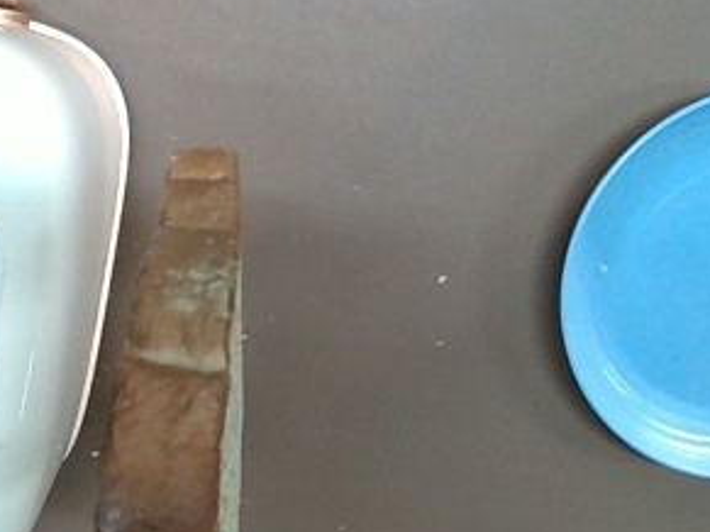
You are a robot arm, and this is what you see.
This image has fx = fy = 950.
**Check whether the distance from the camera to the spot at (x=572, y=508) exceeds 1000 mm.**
Nope

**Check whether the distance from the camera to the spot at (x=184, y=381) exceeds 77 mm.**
Yep

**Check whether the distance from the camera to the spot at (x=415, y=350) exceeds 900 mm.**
Nope

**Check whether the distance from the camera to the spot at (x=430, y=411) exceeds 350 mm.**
Yep

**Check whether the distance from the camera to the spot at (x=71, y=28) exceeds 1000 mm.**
Nope

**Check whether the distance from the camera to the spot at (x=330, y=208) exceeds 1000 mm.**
Nope

